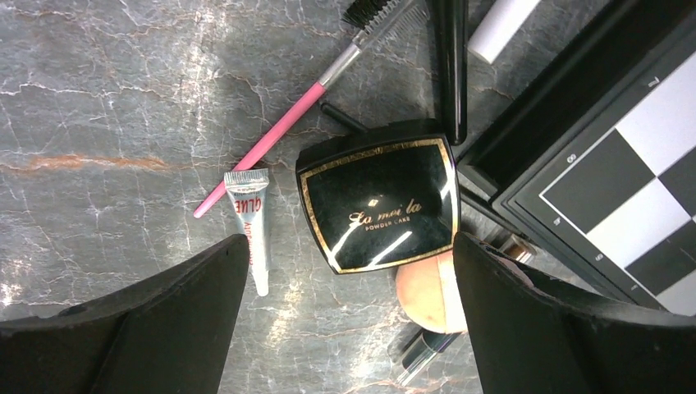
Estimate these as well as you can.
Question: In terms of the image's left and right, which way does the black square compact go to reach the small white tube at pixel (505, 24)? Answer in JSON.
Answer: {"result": "right"}

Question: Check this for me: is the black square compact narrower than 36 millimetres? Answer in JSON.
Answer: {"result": false}

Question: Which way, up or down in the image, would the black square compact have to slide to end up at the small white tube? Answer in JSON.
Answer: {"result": "up"}

